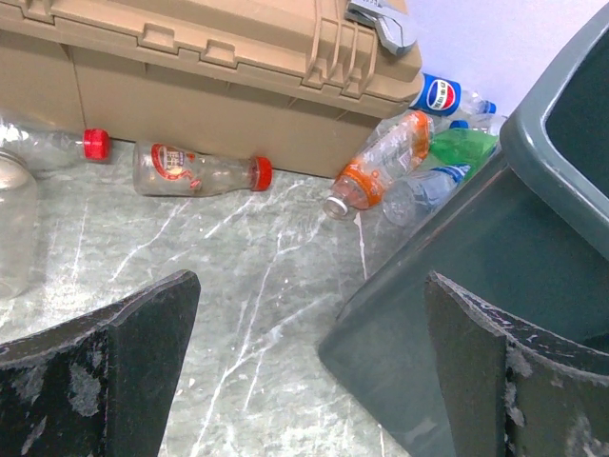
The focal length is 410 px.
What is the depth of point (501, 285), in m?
0.205
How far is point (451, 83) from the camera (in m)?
0.674
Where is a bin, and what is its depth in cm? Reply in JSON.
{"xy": [580, 232], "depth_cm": 14.9}
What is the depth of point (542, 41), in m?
0.655
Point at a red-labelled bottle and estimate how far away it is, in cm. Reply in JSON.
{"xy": [177, 171], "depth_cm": 42.2}
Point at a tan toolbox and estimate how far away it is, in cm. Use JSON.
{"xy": [236, 78], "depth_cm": 36.6}
